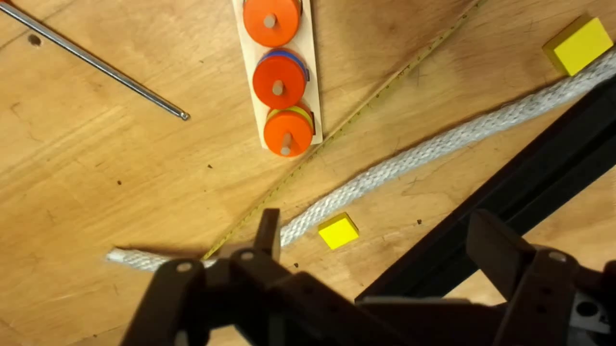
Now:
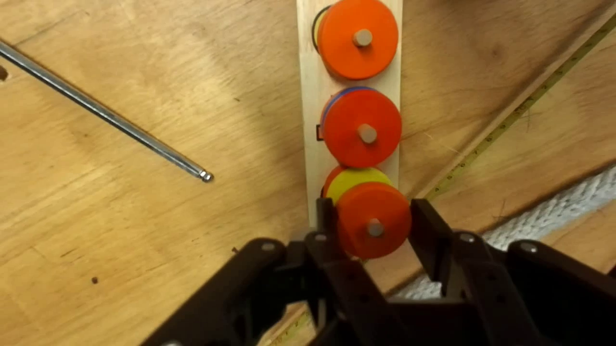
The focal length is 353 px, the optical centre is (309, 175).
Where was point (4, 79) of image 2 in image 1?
[38, 44]
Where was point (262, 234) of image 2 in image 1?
[227, 157]
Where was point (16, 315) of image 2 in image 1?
[72, 201]
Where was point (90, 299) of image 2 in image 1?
[118, 194]
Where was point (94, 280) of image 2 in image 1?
[119, 183]
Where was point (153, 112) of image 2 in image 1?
[144, 70]
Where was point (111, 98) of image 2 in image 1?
[114, 59]
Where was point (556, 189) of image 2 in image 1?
[436, 131]
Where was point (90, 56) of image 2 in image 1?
[95, 29]
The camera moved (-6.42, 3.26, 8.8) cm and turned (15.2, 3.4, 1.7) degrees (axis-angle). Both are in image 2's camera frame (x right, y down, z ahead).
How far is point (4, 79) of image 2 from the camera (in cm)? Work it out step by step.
Match in image 1: (38, 44)
Lens distortion: small
Without the rotation = (38, 44) rotated by (-15.2, -3.4, -1.7) degrees = (18, 148)
Shift in y = 148 - 79 = 69 px
Pixels from centre = 148 - 175 = -27 px
Depth = (focal length * move down - pixels from centre * move ahead) / shift = (353 * 3.26 - (-27) * 8.8) / 69 = (1150.78 - (-237.6)) / 69 = 1388.38 / 69 = 20.1 cm
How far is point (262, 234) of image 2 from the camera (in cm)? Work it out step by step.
Match in image 1: (227, 157)
Lens distortion: small
Without the rotation = (227, 157) rotated by (-15.2, -3.4, -1.7) degrees = (203, 255)
Shift in x = 203 - 262 = -59 px
Pixels from centre = 203 - 309 = -106 px
Depth = (focal length * move right - pixels from centre * move ahead) / shift = (353 * (-6.42) - (-106) * 8.8) / (-59) = (-2266.26 - (-932.8)) / (-59) = -1333.46 / (-59) = 22.6 cm
